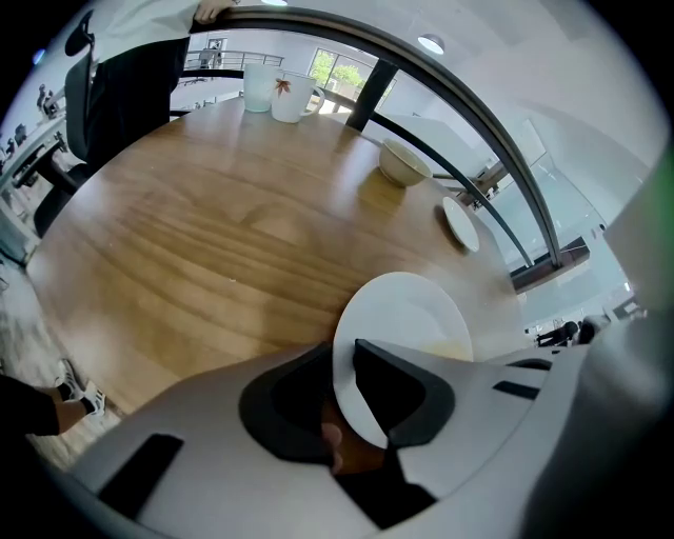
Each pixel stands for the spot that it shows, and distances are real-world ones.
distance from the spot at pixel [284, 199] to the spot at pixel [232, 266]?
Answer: Straight line: 8.7cm.
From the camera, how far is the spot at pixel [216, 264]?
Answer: 10.1cm from the camera.
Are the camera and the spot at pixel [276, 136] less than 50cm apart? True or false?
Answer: True
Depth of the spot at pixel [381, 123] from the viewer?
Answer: Roughly 37.9cm.
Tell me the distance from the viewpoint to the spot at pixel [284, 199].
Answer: About 15.2cm from the camera.
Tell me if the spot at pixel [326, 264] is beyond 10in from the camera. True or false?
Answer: False
